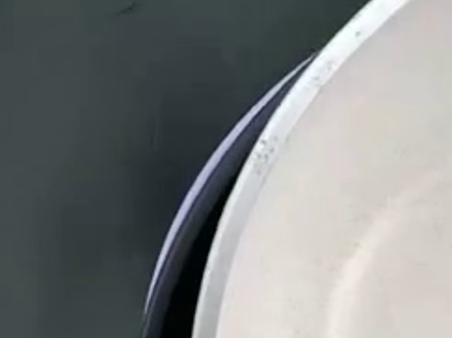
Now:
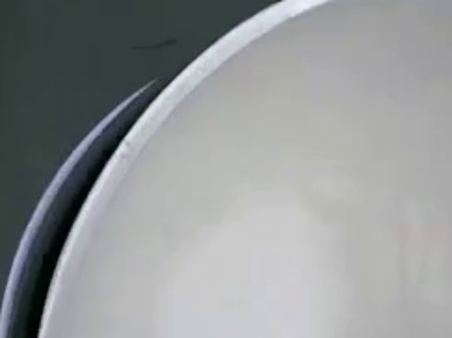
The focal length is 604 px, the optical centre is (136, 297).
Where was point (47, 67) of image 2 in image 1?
out of view
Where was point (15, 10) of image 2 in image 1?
out of view
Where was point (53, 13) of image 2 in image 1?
out of view
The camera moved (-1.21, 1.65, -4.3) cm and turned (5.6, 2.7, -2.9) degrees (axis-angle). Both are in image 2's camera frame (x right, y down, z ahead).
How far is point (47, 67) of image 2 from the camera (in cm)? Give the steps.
Same point in image 1: out of view, so can't triangulate
Depth ~ 22.2 cm
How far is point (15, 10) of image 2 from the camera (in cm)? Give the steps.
Same point in image 1: out of view, so can't triangulate
Depth ~ 21.9 cm
